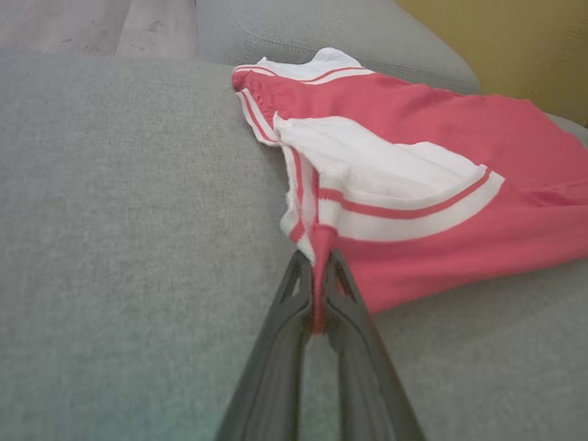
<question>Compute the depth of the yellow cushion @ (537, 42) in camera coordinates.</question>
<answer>56.3 cm</answer>
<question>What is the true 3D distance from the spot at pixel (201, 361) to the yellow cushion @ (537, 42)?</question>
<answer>81.0 cm</answer>
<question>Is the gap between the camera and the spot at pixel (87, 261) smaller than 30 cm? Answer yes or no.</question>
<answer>Yes</answer>
